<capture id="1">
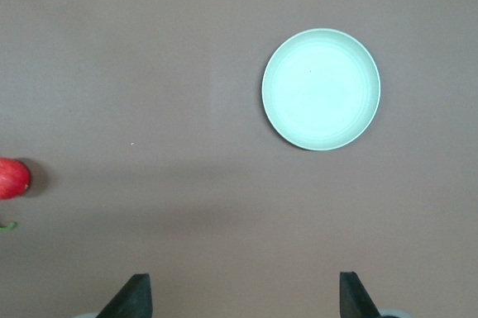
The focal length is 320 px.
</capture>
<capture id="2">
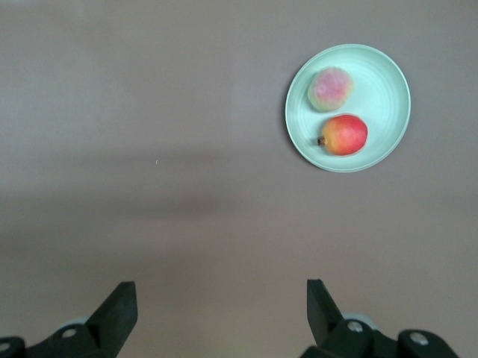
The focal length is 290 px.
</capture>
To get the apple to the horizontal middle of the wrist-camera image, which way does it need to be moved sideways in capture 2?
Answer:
Left
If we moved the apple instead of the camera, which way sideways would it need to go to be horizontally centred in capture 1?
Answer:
Right
